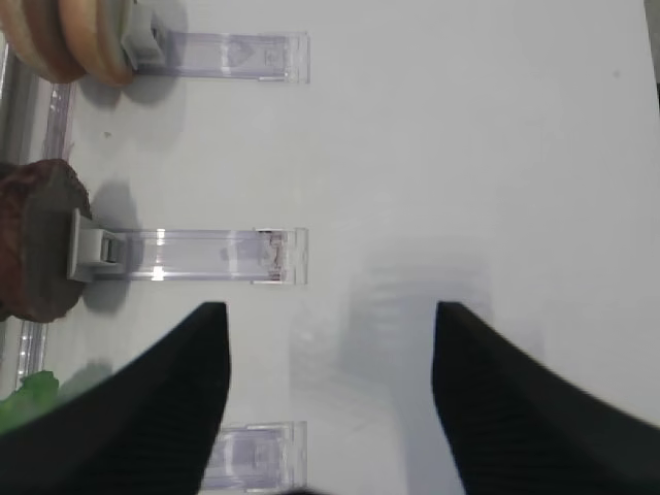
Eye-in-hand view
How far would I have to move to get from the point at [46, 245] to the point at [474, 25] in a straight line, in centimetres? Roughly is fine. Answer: About 33 centimetres.
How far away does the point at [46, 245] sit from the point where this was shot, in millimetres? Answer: About 265 millimetres.
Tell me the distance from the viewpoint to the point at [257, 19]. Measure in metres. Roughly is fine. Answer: About 0.37 metres.
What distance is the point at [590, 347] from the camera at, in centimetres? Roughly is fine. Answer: About 35 centimetres.
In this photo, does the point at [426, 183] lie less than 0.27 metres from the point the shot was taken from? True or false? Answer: False.
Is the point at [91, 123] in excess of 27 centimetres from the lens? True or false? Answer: True.
